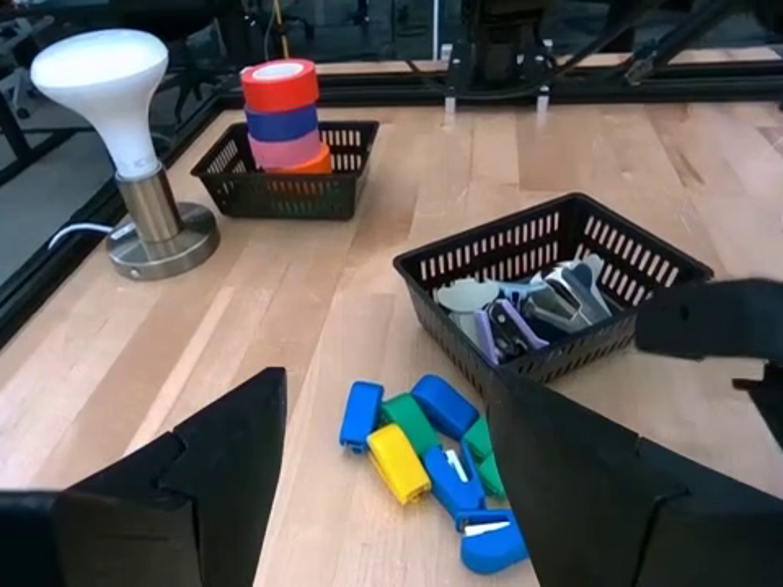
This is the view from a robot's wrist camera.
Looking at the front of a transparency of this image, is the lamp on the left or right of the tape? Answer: Left.
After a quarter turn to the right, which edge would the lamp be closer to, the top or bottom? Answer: Top.
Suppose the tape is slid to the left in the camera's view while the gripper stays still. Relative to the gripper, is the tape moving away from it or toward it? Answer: Away from it.
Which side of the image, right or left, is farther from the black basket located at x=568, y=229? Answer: Left.
